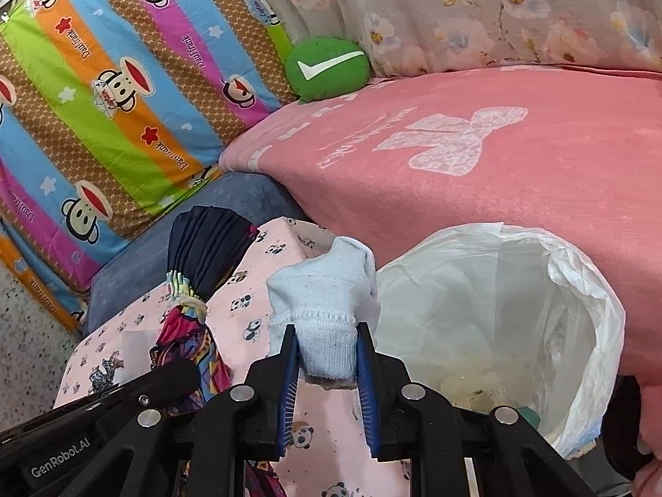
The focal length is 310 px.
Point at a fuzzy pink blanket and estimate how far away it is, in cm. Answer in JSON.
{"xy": [549, 173], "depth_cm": 29.5}
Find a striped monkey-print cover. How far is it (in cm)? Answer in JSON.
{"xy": [102, 88], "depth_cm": 70.9}
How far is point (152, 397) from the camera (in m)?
0.109
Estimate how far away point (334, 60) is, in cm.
107.0
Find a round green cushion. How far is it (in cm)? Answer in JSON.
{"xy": [328, 68], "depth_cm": 107.8}
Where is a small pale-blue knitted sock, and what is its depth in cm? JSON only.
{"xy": [325, 292], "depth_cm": 11.6}
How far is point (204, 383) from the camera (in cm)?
14.9
